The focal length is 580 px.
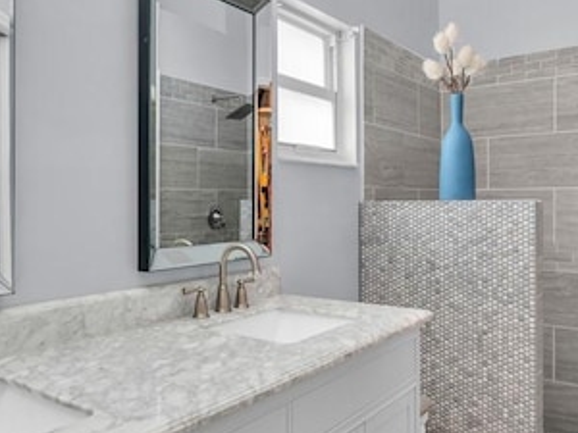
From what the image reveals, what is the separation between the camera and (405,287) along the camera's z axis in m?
2.70

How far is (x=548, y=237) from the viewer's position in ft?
11.0

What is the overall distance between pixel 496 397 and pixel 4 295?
1.98 metres

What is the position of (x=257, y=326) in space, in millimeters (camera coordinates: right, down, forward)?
(-111, 347, 1863)

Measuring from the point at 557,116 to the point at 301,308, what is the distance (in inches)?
81.8

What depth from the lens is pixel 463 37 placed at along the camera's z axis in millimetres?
3578

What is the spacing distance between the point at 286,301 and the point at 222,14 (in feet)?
3.27

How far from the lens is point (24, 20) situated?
4.13 feet

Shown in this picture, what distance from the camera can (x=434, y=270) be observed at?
2.62 meters

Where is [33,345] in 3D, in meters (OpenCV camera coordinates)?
(-0.58, 0.30, 1.26)

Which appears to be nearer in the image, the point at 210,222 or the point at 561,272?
the point at 210,222

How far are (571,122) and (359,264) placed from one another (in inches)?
55.0

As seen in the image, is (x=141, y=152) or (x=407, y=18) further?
(x=407, y=18)

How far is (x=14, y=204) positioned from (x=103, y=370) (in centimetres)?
43

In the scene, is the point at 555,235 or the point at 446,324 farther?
the point at 555,235

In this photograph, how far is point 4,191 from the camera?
1205mm

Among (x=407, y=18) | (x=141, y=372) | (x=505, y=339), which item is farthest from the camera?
(x=407, y=18)

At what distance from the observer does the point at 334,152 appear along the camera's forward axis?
8.76ft

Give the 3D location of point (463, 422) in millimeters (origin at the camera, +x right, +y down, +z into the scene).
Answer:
(679, 837, 2565)

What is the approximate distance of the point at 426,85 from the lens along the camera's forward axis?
3.44 metres

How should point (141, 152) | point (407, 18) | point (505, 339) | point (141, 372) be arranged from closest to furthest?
point (141, 372) < point (141, 152) < point (505, 339) < point (407, 18)

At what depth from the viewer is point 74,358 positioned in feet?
3.99

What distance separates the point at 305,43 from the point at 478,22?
1370 millimetres
